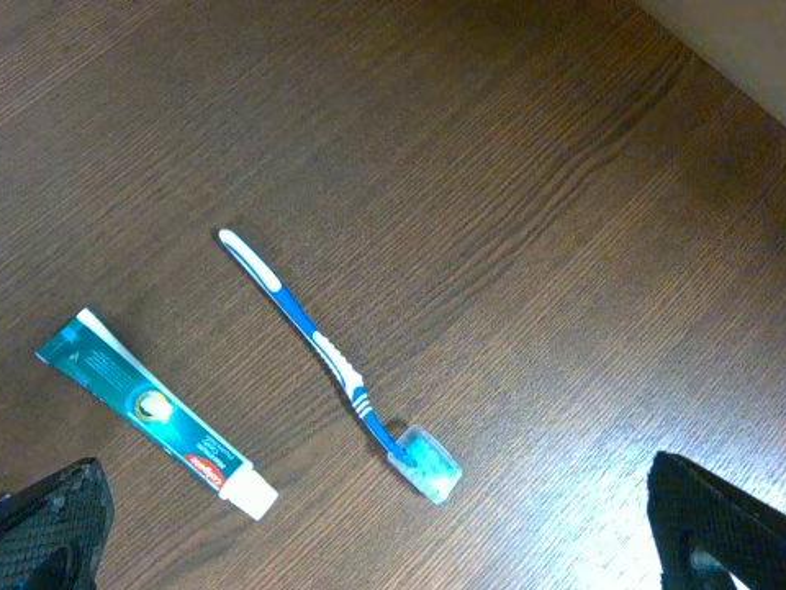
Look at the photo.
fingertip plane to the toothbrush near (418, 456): 139 mm.
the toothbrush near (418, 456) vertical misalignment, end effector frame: 115 mm down.
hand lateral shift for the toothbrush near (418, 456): 27 mm to the right.
